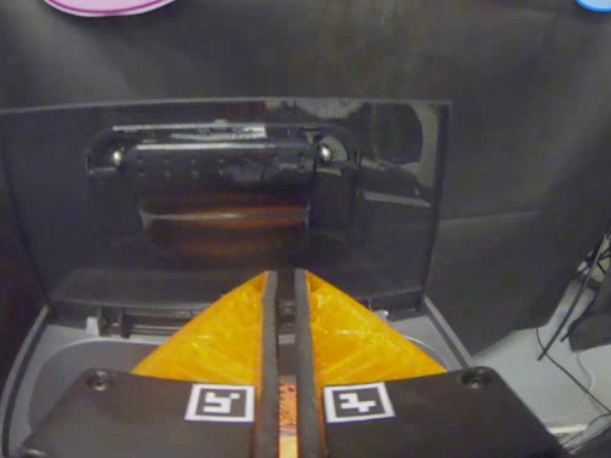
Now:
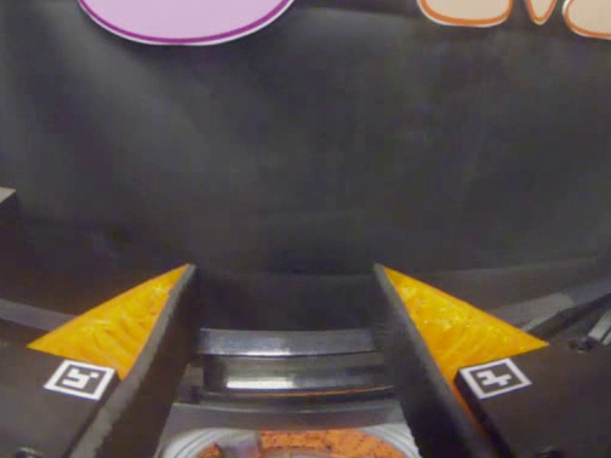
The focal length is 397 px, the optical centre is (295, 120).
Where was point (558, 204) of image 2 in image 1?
[478, 151]
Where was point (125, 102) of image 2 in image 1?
[68, 68]
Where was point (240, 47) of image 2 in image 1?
[166, 15]
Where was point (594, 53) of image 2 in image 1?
[494, 9]
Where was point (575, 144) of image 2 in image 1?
[485, 92]
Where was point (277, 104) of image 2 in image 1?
[196, 61]
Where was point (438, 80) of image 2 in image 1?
[337, 34]
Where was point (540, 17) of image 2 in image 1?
out of view
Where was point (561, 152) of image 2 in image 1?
[471, 99]
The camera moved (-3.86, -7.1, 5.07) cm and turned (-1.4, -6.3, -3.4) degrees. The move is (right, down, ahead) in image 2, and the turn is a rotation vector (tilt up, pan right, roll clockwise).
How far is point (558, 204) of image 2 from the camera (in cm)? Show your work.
Match in image 1: (478, 151)
Lens distortion: too large to triangulate
Estimated depth ≈ 42.2 cm
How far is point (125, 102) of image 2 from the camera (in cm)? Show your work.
Match in image 1: (68, 68)
Lens distortion: too large to triangulate
Estimated depth ≈ 36.7 cm
